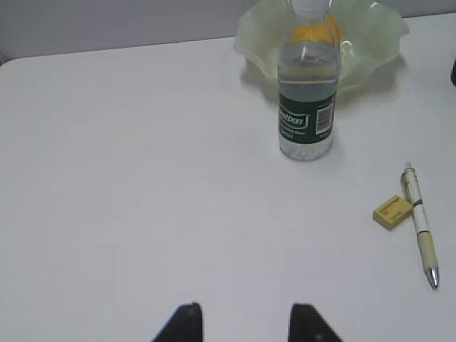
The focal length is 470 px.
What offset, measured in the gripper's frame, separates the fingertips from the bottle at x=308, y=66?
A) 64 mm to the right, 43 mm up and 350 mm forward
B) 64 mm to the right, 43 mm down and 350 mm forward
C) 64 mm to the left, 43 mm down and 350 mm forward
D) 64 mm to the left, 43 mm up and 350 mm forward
A) 64 mm to the right, 43 mm up and 350 mm forward
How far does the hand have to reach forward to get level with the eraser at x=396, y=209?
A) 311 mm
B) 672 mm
A) 311 mm
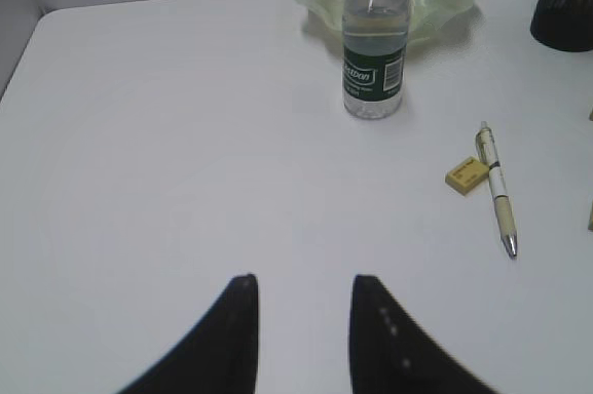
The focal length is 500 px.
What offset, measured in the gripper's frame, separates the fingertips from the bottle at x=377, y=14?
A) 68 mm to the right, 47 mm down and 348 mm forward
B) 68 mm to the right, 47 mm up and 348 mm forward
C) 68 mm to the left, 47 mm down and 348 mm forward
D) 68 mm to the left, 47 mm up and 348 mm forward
B) 68 mm to the right, 47 mm up and 348 mm forward
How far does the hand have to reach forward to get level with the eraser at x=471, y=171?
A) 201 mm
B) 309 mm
B) 309 mm
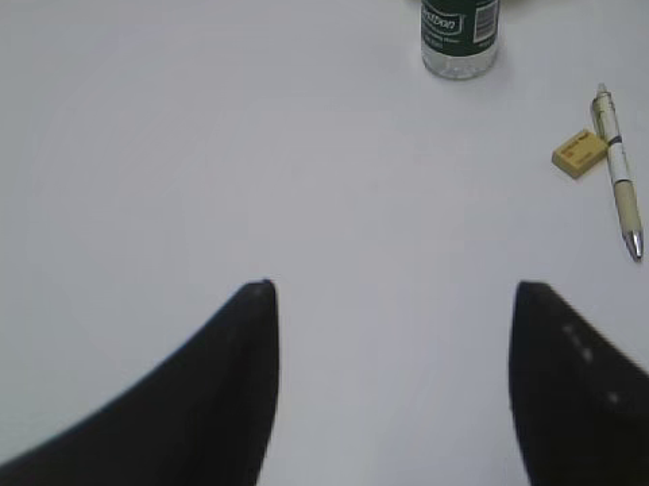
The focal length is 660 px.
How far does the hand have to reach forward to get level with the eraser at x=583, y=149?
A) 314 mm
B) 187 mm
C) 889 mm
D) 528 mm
A) 314 mm
